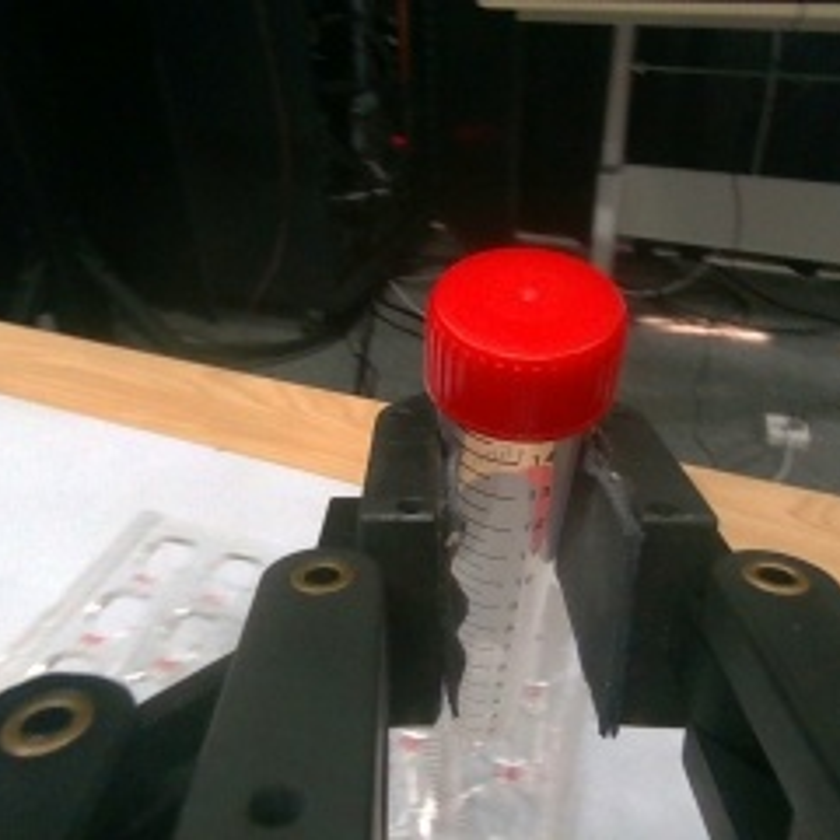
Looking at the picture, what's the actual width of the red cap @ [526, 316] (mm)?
17 mm
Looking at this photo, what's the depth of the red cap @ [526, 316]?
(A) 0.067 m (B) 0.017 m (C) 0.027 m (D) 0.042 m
(A)
